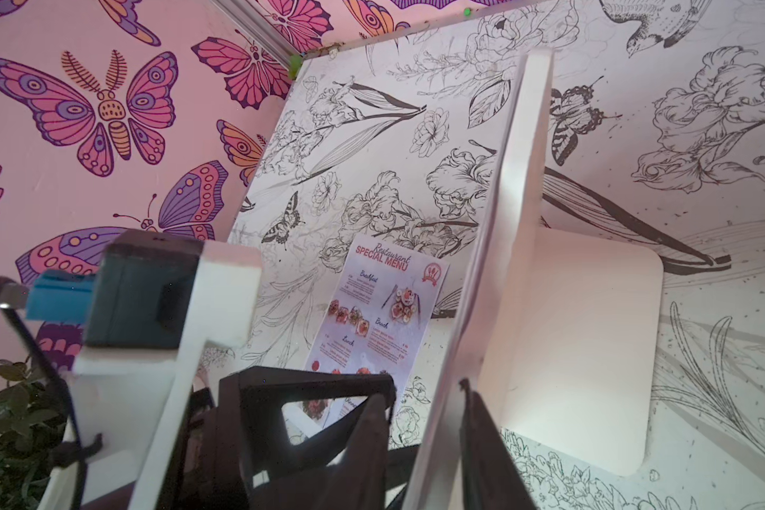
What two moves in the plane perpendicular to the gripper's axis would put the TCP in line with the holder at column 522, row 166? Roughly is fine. right: 3 cm, up: 5 cm
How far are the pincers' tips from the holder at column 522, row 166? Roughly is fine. 7 cm
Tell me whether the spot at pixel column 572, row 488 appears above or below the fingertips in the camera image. below
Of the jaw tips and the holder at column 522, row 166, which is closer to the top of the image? the holder at column 522, row 166
